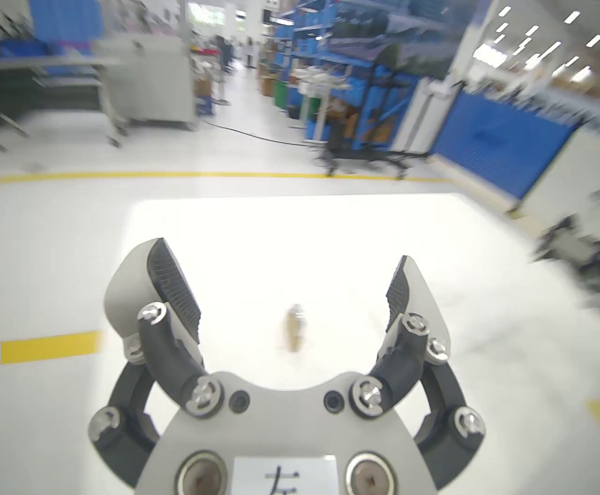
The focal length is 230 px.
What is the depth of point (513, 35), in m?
2.523
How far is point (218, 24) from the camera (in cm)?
502.5
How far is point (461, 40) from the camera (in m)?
2.093
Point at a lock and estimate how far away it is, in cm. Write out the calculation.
Location: (294, 328)
Edge pixels: (295, 303), (295, 352)
Span in pixels = 352 - 303 = 49 px
Real span: about 6.3 cm
Depth = focal length * real span / span in pixels = 230 * 6.3 / 49 = 29.6 cm
